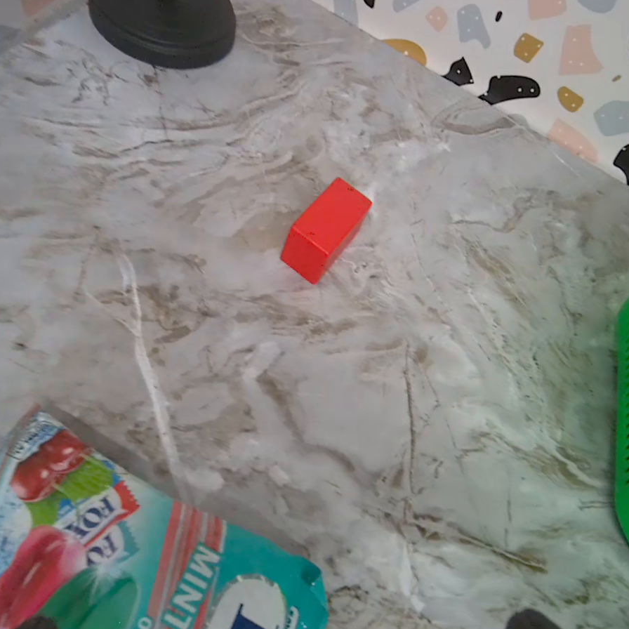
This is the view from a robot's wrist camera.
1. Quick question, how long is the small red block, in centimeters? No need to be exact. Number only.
6
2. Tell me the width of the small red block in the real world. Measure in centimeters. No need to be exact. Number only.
3
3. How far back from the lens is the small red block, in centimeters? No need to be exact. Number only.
28
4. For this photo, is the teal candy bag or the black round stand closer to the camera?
teal candy bag
